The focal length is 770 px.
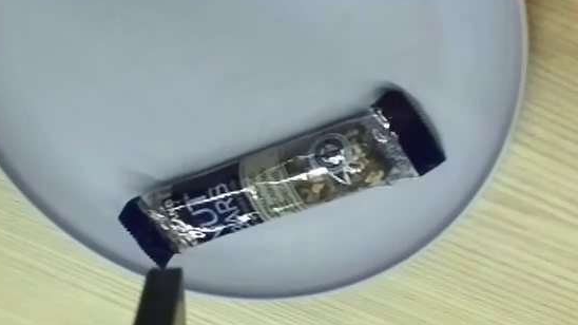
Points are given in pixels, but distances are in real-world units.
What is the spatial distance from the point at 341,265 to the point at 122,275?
131mm

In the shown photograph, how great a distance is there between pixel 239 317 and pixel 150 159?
4.56 inches

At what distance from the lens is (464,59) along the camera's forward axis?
336 mm

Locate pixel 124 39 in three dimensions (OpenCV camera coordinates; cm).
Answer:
(-7.6, -5.7, 35.8)

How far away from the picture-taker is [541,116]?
0.356 meters

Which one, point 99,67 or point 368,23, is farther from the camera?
point 99,67

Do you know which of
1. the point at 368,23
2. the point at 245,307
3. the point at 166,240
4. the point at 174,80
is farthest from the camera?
the point at 245,307

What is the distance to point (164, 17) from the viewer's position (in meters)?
0.350

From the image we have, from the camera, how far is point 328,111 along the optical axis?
1.192 feet

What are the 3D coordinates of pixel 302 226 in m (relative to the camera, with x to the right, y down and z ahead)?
(0.007, 0.033, 0.399)

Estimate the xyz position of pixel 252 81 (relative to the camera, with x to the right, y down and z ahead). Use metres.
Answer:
(-0.017, -0.037, 0.361)

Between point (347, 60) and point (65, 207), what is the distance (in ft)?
0.566

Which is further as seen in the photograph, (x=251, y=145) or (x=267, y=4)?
(x=251, y=145)

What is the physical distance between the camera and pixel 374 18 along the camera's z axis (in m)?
0.338

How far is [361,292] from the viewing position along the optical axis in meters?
0.424

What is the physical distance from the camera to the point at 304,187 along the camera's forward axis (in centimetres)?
36.5

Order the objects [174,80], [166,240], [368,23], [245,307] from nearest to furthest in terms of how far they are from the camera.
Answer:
[368,23]
[174,80]
[166,240]
[245,307]

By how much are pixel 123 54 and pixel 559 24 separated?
19.3cm

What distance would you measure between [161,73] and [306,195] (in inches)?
3.54

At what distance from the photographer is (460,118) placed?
0.352 metres

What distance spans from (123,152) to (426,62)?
0.513 ft

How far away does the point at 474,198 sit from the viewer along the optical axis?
0.362 meters
